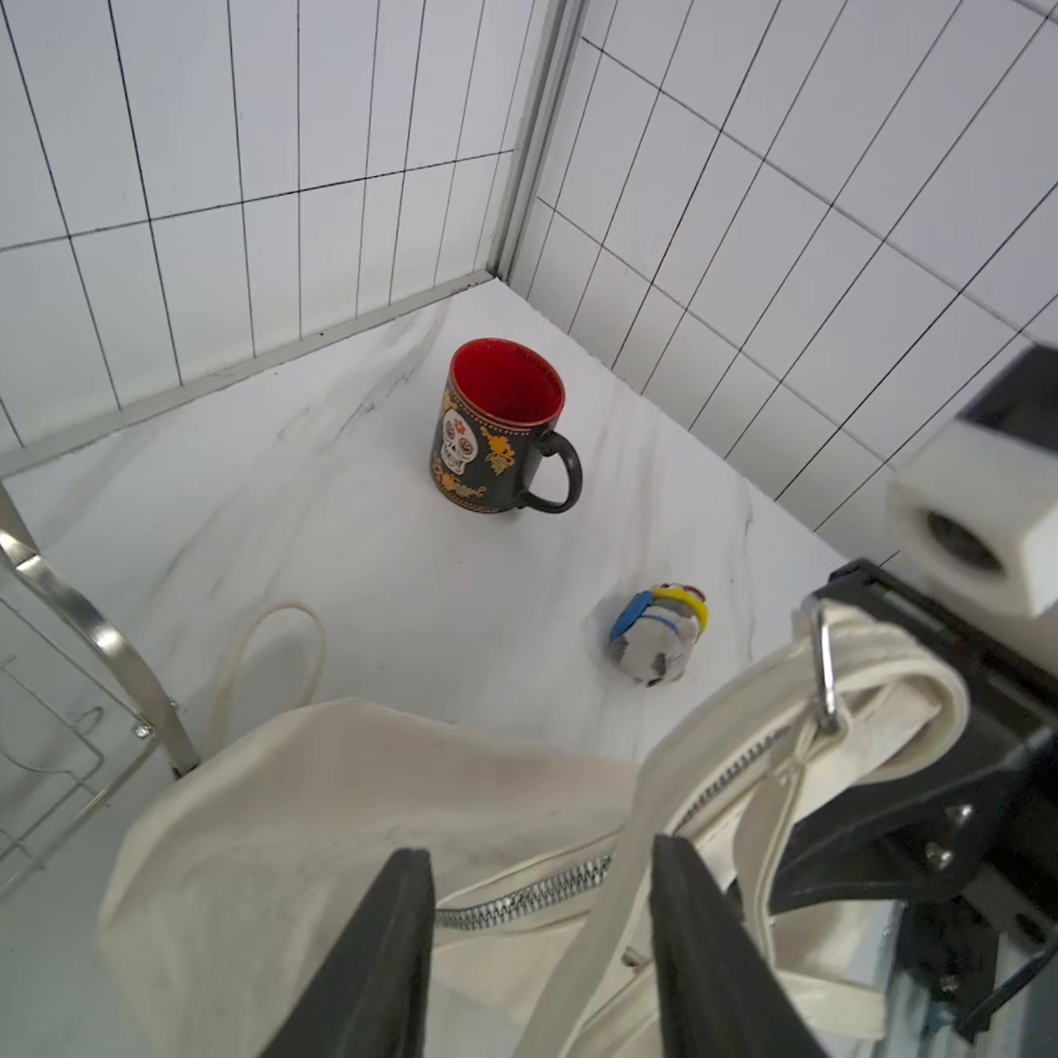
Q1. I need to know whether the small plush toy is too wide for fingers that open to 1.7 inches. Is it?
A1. Yes.

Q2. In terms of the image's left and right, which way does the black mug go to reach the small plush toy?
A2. Right.

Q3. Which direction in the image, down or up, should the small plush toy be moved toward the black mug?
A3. Up.

